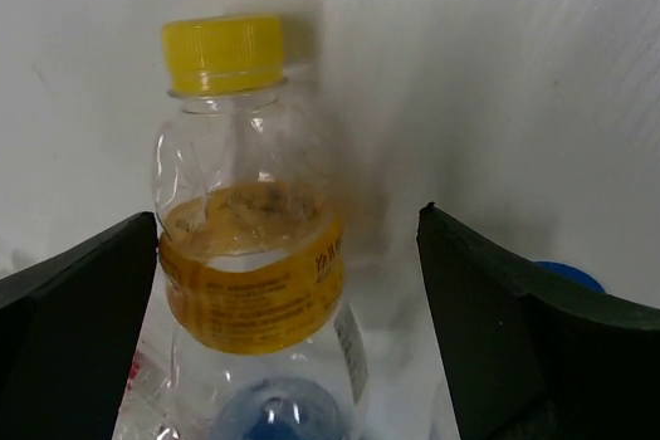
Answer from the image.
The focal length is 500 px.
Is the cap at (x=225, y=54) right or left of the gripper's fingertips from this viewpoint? left
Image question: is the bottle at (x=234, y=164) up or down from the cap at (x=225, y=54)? down
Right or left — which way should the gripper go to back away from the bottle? right
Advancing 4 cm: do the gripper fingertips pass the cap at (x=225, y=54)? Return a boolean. true
